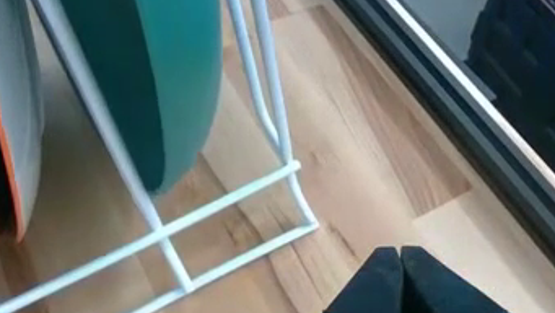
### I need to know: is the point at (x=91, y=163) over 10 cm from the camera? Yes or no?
Yes

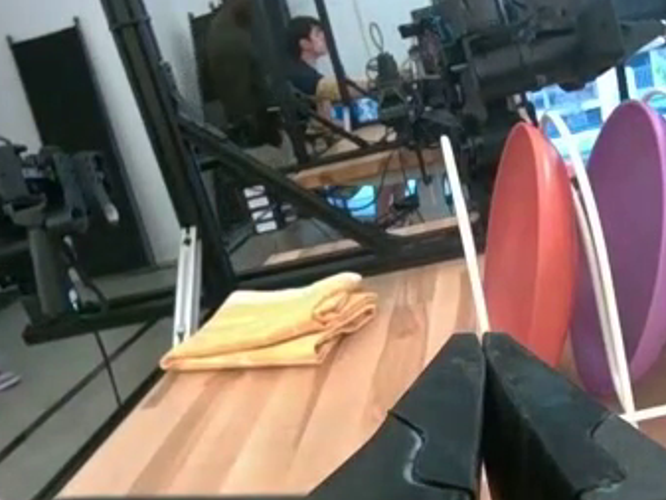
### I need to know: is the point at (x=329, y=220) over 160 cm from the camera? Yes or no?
No

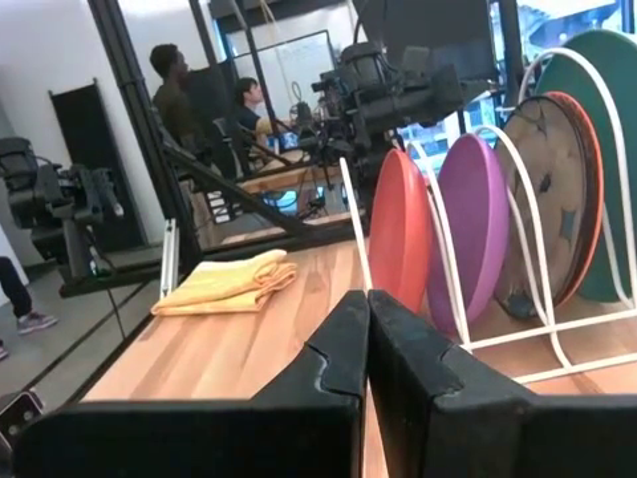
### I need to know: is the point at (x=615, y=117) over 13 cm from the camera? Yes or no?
Yes

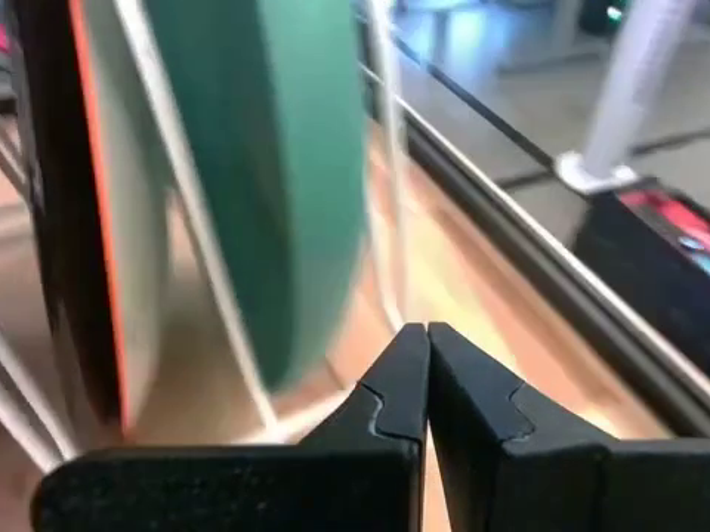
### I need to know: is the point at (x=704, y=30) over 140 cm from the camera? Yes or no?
Yes

